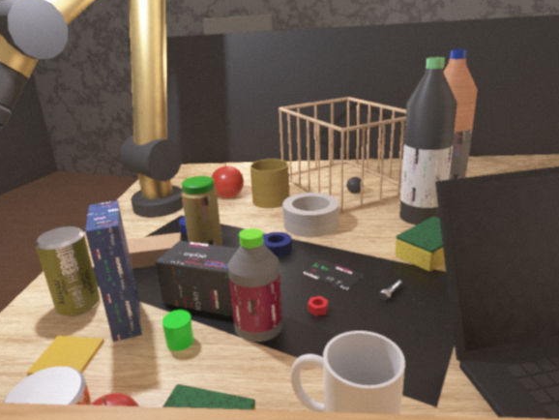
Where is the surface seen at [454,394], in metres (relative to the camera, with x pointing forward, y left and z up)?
(0.498, -0.195, -0.206)

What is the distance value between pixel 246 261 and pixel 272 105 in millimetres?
765

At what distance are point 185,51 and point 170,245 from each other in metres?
0.639

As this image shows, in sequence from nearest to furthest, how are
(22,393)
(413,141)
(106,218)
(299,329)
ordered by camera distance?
1. (22,393)
2. (106,218)
3. (299,329)
4. (413,141)

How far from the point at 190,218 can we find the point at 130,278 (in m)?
0.213

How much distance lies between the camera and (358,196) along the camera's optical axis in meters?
1.027

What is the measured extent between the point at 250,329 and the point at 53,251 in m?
0.296

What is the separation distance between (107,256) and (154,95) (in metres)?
0.466

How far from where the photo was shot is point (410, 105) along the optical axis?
810 mm

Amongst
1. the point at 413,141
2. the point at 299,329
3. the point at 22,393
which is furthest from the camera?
the point at 413,141

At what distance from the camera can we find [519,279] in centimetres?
54.1

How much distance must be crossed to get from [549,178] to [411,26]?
0.718m

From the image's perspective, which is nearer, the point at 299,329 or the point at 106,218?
the point at 106,218

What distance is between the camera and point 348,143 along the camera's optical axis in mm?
1229

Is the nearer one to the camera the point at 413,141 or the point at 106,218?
the point at 106,218

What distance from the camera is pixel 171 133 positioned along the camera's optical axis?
1.283 metres

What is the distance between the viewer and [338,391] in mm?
394

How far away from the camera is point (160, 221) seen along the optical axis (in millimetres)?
958

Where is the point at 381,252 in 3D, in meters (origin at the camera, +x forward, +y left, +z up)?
(0.792, -0.182, -0.075)

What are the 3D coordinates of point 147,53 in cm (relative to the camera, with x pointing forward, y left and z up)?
(88.4, 26.6, 31.5)

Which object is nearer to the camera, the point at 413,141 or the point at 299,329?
the point at 299,329

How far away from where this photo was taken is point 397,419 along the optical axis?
203 millimetres

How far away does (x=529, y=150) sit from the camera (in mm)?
1234
